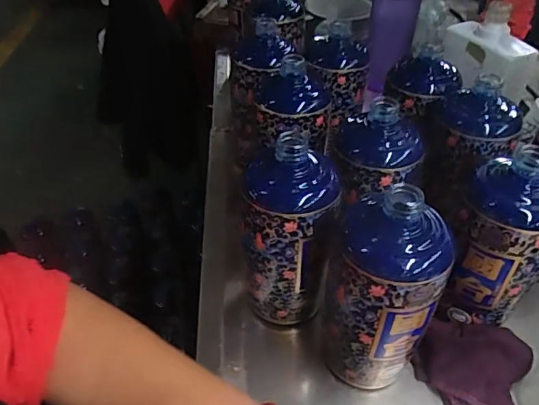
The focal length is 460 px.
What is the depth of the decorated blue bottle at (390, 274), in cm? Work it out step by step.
Edges: (419, 188), (342, 381)
Physical size ≈ 16.0 cm
Size in the image = √((419 - 342)² + (381 - 188)²) = 208 px
Distance = focal length × physical size / size in the image = 460 × 16.0 / 208 = 35.4 cm
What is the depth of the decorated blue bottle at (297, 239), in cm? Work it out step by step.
Edges: (291, 130), (291, 325)
Physical size ≈ 17.0 cm
Size in the image = 325 - 130 = 195 px
Distance = focal length × physical size / size in the image = 460 × 17.0 / 195 = 40.1 cm
